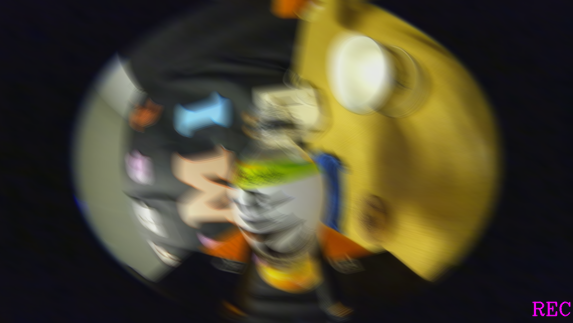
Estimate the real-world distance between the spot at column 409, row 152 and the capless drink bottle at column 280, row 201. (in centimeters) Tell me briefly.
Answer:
Roughly 13.8 centimetres in a straight line.
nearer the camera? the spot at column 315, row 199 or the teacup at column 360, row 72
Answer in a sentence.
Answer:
The closer one is the spot at column 315, row 199.
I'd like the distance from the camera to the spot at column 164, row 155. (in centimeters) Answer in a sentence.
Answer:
I'd estimate 53.5 centimetres.
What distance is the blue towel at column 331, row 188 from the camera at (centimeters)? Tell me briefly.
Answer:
About 29.7 centimetres from the camera.
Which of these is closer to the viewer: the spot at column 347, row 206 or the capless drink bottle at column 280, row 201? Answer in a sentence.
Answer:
The nearer one is the capless drink bottle at column 280, row 201.
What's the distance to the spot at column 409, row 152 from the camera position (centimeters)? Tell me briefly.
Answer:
10.5 centimetres.
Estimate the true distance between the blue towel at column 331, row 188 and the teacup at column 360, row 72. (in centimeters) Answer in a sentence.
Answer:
My estimate is 25.6 centimetres.
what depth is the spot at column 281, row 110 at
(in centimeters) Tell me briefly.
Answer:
8.8 centimetres.
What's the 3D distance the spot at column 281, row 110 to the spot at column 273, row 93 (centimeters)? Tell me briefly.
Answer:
25.4 centimetres or so.
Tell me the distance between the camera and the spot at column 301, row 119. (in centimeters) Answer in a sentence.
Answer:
The spot at column 301, row 119 sits about 30.7 centimetres away.
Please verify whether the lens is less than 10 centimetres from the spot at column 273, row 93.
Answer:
No
